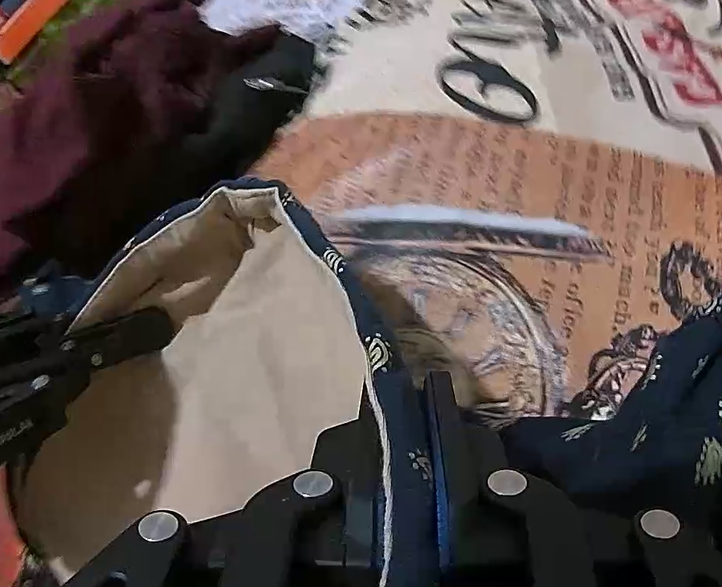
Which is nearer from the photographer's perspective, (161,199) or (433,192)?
(433,192)

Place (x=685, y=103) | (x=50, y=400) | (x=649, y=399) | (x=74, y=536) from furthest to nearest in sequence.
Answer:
(x=685, y=103) > (x=74, y=536) > (x=50, y=400) > (x=649, y=399)

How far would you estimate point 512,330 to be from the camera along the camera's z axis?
0.622 feet

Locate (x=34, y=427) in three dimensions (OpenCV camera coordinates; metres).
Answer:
(-0.114, 0.047, 0.140)

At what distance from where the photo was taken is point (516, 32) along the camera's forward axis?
0.826ft

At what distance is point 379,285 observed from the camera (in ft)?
0.701

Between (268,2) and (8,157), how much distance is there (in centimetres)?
30.8

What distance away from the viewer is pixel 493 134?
0.220 metres

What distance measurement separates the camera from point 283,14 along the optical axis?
42.5 centimetres

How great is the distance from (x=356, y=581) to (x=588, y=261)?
0.548 feet

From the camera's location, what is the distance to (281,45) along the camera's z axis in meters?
0.318

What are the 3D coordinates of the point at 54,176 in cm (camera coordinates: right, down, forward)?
(-17.5, -6.3, 23.5)

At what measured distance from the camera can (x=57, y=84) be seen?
212mm

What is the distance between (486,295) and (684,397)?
0.102m

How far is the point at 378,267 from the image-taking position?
217mm

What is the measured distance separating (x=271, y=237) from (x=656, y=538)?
0.549 ft

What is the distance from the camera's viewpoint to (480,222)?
0.208 metres

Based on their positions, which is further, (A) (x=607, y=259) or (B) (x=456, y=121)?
(B) (x=456, y=121)

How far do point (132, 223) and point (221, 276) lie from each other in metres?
0.122

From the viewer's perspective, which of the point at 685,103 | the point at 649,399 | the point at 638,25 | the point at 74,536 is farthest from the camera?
the point at 638,25

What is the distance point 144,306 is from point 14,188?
0.492 ft

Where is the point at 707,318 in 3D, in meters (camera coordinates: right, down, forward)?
(0.090, 0.008, 0.106)

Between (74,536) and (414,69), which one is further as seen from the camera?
(414,69)
